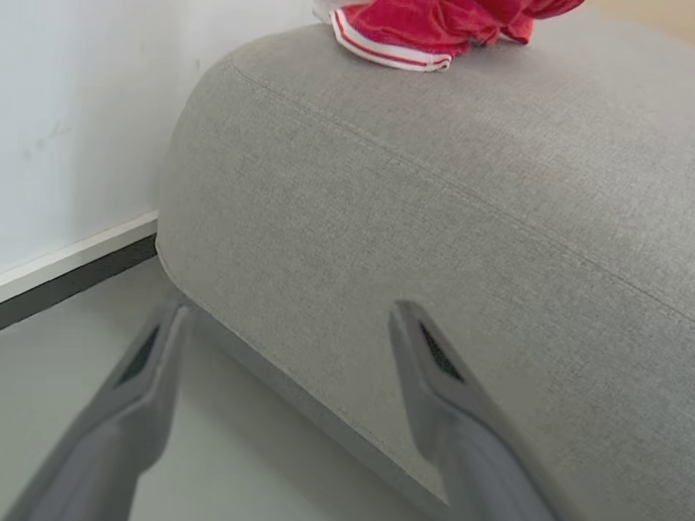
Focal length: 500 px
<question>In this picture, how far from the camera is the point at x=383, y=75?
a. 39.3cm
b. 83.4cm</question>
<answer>a</answer>
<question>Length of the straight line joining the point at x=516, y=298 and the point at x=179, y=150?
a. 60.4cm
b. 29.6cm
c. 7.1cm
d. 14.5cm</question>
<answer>b</answer>
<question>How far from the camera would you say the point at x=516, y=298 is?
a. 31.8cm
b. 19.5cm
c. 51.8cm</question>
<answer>a</answer>
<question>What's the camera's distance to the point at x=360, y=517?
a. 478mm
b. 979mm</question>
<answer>a</answer>
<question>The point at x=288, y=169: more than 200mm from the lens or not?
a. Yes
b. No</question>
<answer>a</answer>
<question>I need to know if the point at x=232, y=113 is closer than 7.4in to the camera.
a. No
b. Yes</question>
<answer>a</answer>
